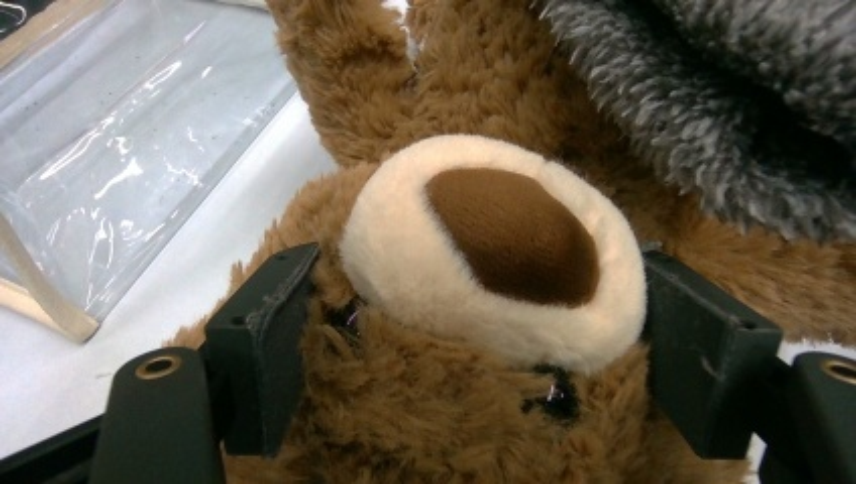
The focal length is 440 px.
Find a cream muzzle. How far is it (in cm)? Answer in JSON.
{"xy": [408, 261], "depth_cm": 7.6}
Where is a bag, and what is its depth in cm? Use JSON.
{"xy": [132, 142], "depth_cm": 25.6}
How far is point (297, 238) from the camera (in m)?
0.09
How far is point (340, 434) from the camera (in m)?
0.08
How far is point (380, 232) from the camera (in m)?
0.08
